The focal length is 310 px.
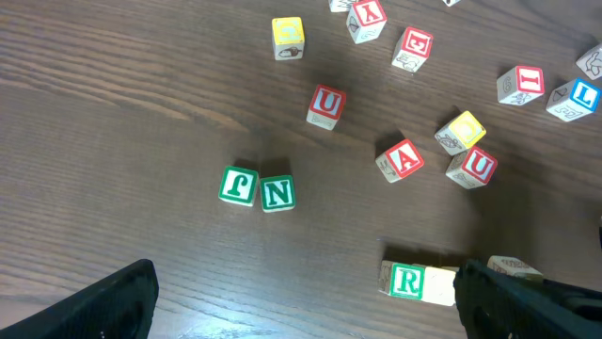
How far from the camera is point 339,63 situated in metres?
0.339

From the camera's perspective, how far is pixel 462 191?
0.321 m

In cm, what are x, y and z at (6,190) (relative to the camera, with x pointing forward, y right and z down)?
(28.2, -27.7, 1.9)

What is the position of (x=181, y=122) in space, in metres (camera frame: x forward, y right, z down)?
(0.310, -0.124, -0.048)

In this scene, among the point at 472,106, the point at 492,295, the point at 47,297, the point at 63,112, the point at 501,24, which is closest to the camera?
the point at 492,295

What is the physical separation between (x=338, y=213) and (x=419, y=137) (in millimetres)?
121

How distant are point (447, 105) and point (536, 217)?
15.1 cm

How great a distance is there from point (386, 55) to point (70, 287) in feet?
1.285

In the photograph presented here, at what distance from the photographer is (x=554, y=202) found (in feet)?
1.076

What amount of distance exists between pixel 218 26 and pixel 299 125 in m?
0.144

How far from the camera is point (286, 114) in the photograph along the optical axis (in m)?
0.321

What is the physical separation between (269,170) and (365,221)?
0.109 meters

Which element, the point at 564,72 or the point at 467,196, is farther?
the point at 564,72

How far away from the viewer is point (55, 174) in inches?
11.38

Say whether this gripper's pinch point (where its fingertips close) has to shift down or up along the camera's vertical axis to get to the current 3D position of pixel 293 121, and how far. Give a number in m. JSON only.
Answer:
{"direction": "up", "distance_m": 0.085}

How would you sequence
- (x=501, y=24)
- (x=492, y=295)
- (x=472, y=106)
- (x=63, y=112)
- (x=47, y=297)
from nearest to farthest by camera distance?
1. (x=492, y=295)
2. (x=47, y=297)
3. (x=63, y=112)
4. (x=472, y=106)
5. (x=501, y=24)

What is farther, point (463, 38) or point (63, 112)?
point (463, 38)

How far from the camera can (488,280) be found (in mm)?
78

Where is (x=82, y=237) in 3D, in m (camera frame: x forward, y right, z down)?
(0.280, -0.204, 0.063)

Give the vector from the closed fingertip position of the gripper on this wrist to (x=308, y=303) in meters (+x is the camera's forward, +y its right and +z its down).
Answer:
(0.191, 0.007, 0.092)

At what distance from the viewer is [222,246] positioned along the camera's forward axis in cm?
29.0

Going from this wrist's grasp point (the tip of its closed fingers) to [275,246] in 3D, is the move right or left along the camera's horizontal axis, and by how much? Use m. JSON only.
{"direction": "left", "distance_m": 0.026}

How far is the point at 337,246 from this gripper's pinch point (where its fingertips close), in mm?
211

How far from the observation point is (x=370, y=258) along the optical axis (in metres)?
0.299

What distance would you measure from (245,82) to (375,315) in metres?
0.268

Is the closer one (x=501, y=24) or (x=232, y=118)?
(x=232, y=118)

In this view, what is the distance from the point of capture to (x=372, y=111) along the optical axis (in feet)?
1.085
